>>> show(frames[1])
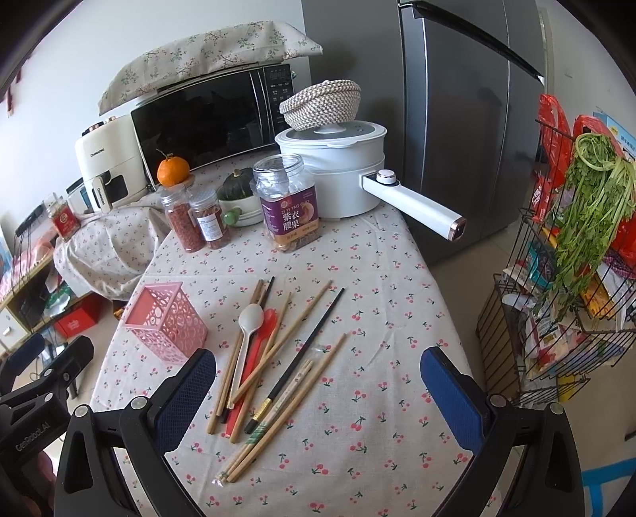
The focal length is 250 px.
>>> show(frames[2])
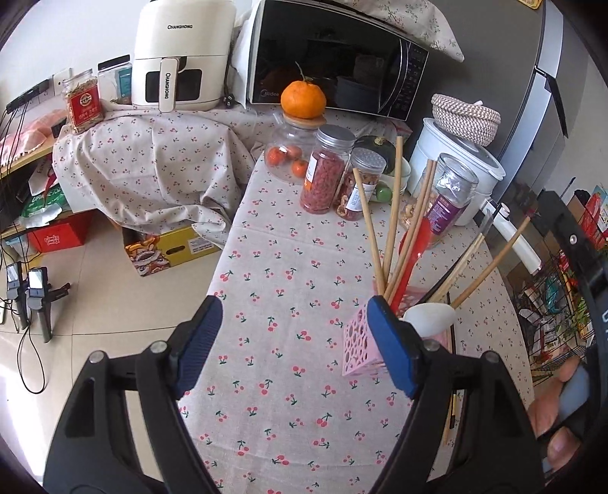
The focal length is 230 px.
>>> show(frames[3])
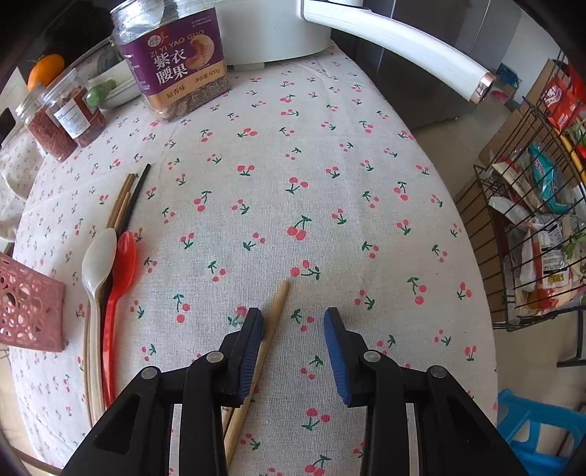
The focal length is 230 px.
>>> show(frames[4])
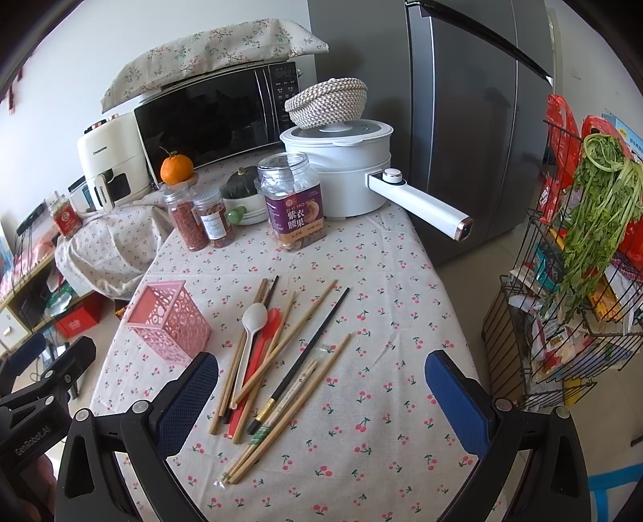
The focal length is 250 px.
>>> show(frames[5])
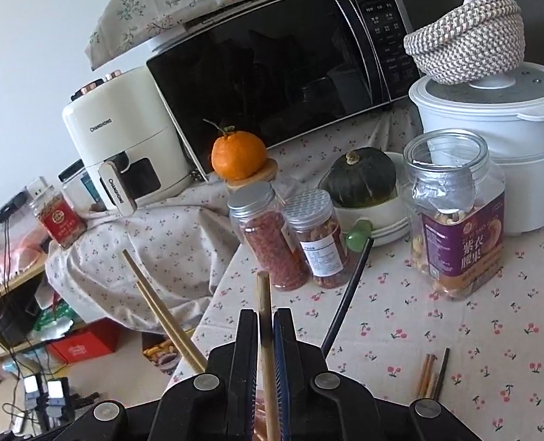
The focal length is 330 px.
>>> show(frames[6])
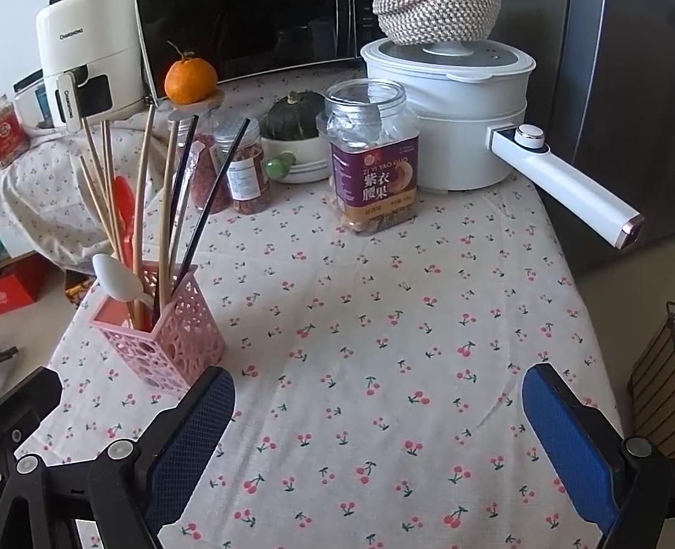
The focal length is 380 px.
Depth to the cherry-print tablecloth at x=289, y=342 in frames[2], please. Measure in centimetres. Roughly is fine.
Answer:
Approx. 25 cm.
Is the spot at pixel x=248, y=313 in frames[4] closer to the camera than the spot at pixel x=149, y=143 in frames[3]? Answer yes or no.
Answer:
No.
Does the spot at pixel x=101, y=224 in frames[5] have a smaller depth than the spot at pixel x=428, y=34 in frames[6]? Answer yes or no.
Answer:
No.
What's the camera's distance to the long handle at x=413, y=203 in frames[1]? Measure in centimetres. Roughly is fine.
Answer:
Approx. 35 cm.
